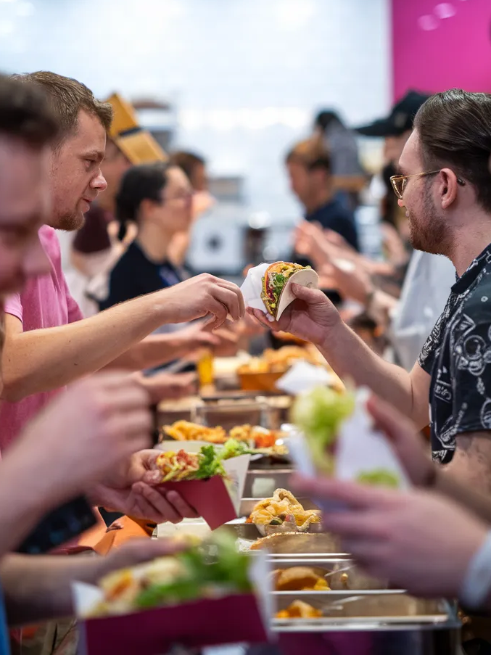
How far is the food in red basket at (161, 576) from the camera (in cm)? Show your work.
Opposite edges: (100, 584), (251, 558)
True size ≈ 19.3 cm
Size in pixels = √((251 - 100)² + (584 - 558)²) = 153 px
Focal length ≈ 860 px
Depth = focal length × true size / size in pixels = 860 × 19.3 / 153 = 108.5 cm
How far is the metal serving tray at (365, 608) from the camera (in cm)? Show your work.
Opposite edges: (276, 612), (454, 609)
True size ≈ 30.1 cm
Size in pixels = √((454 - 276)² + (612 - 609)²) = 178 px
Depth = focal length × true size / size in pixels = 860 × 30.1 / 178 = 145.4 cm
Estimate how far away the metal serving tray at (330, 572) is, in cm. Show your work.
Opposite edges: (273, 585), (388, 585)
True size ≈ 22.8 cm
Size in pixels = 388 - 273 = 115 px
Depth = focal length × true size / size in pixels = 860 × 22.8 / 115 = 170.5 cm
